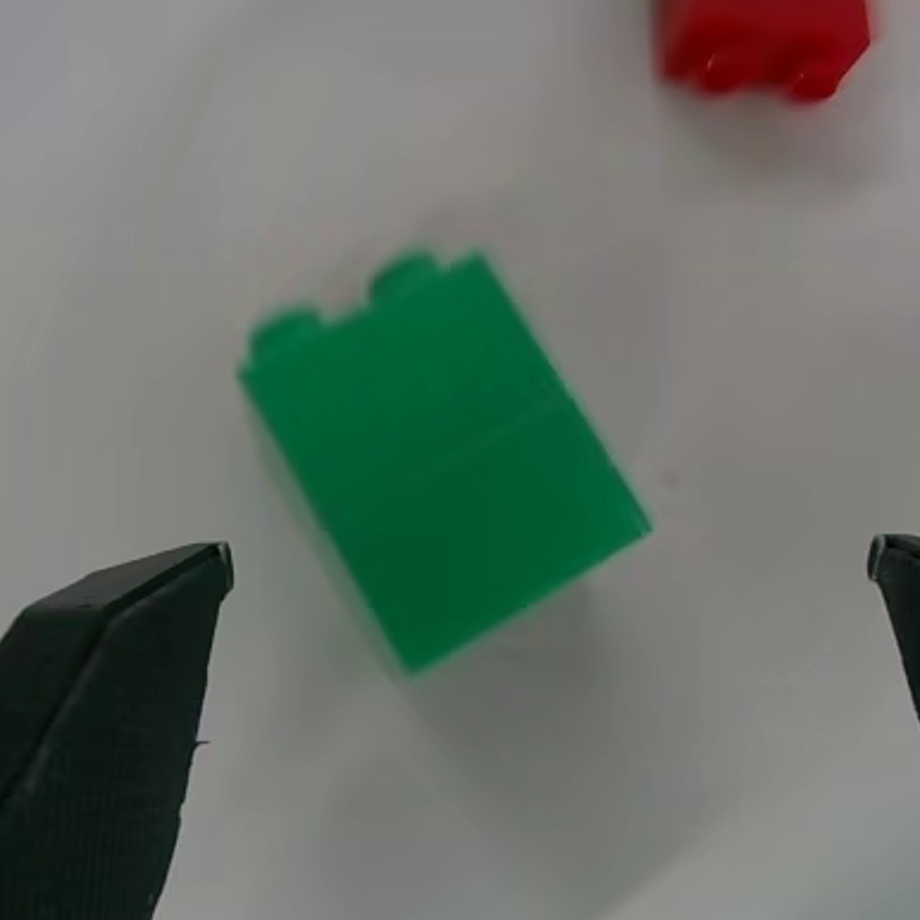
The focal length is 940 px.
Input: What depth would a depth sensor at the camera report for the green block in centimeters? A rough figure will do. Answer in JSON.
Output: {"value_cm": 11}
Input: Can I get the width of the green block in centimeters? A rough figure will do. Answer in JSON.
Output: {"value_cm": 3}
